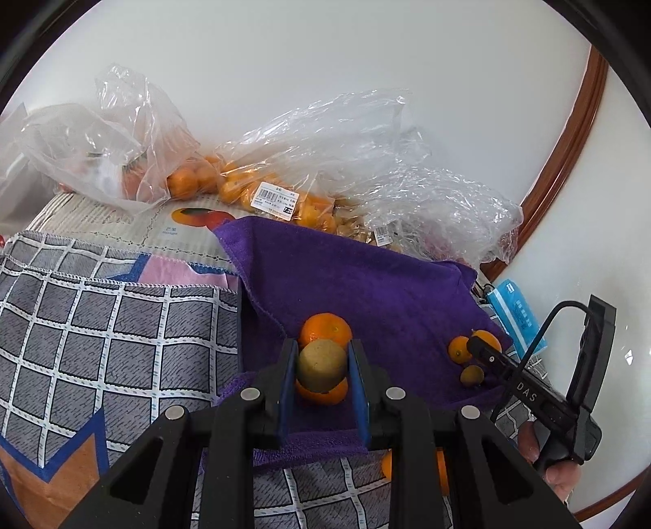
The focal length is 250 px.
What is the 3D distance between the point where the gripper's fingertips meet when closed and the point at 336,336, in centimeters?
5.0

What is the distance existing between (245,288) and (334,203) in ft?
0.725

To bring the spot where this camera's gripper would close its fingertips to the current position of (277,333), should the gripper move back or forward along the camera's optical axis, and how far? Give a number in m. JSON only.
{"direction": "forward", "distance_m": 0.048}

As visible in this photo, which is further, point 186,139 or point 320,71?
point 320,71

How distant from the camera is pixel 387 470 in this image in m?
0.138

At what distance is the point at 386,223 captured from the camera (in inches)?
13.09

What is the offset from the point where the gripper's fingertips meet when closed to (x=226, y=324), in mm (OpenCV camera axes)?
(-73, -3, 53)

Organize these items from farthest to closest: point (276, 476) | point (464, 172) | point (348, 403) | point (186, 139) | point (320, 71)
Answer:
1. point (464, 172)
2. point (320, 71)
3. point (186, 139)
4. point (348, 403)
5. point (276, 476)

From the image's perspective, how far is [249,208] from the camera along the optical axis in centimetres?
30.1

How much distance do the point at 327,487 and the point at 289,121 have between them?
1.202 ft

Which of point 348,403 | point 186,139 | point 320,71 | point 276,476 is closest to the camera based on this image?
point 276,476

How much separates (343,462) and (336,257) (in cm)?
20.7

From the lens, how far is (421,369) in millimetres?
230

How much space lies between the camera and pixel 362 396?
0.078 metres

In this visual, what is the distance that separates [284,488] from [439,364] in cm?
20.4

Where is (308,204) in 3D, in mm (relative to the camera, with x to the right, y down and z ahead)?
(-17, -100, 308)

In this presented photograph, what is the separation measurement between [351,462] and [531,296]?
0.676 m

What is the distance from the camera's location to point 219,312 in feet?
0.609

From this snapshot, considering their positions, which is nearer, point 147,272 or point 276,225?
point 147,272

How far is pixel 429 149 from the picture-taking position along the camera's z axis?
36.7cm

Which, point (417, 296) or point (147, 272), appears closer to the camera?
point (147, 272)

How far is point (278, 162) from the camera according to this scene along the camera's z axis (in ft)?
0.964

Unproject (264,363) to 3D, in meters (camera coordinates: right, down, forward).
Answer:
(-0.039, 0.055, 0.164)

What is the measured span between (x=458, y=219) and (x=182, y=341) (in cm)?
37.8

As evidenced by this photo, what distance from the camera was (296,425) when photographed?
0.145 metres

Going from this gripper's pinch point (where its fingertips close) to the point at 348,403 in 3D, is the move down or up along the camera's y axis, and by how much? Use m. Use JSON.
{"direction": "down", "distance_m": 0.056}

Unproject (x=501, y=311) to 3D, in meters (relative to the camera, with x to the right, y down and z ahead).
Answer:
(0.342, 0.054, 0.384)
